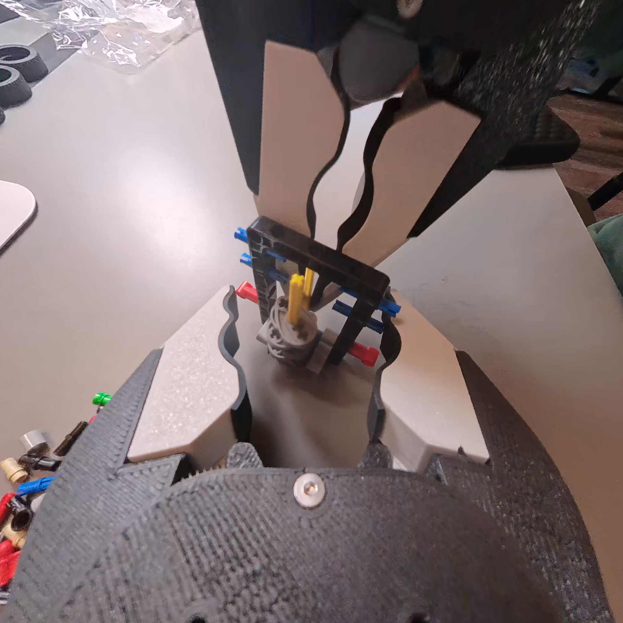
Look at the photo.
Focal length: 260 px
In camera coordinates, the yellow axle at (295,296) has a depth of 9.1 cm.
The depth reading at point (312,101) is 7.5 cm.
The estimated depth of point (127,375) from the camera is 14.9 cm.
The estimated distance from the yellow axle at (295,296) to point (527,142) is 36.5 cm.
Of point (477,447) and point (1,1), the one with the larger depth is point (1,1).
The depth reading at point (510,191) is 27.5 cm.
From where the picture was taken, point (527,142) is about 29.0 cm away.
